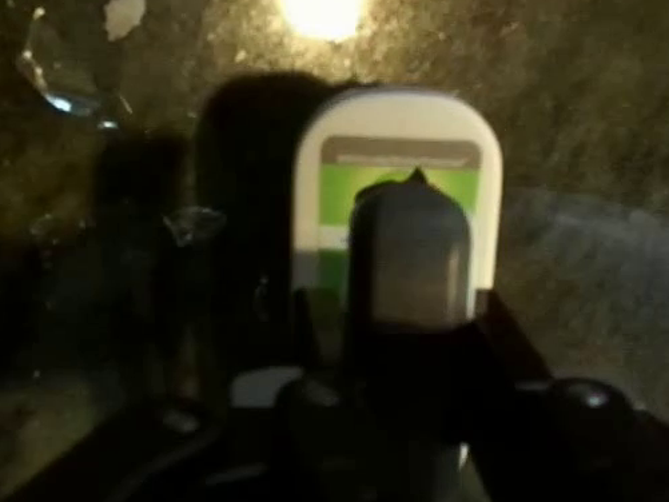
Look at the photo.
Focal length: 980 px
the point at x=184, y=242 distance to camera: 0.21 meters
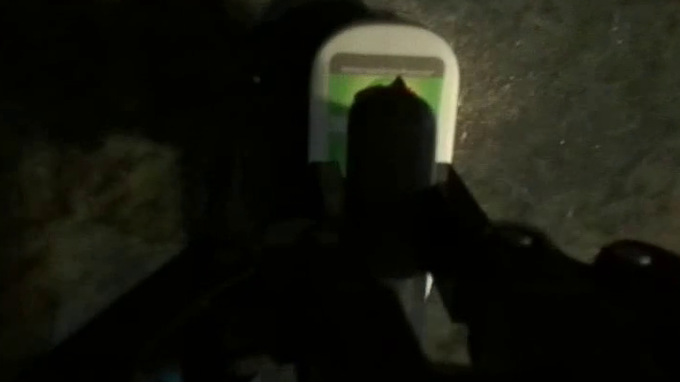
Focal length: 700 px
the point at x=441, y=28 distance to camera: 0.21 meters
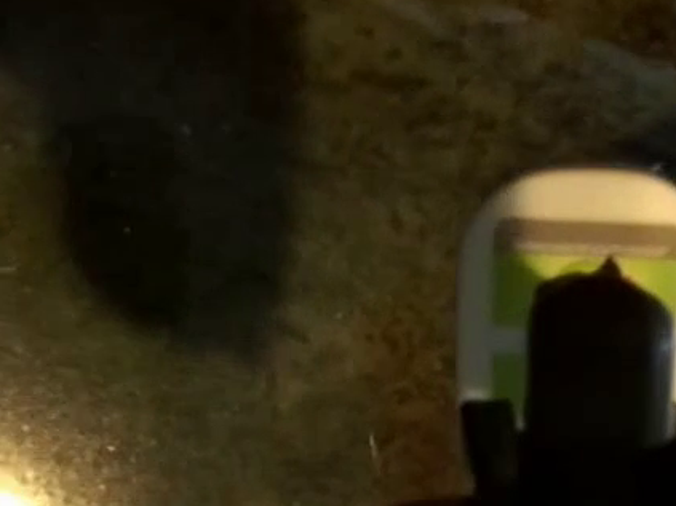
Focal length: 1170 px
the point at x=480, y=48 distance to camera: 0.32 meters
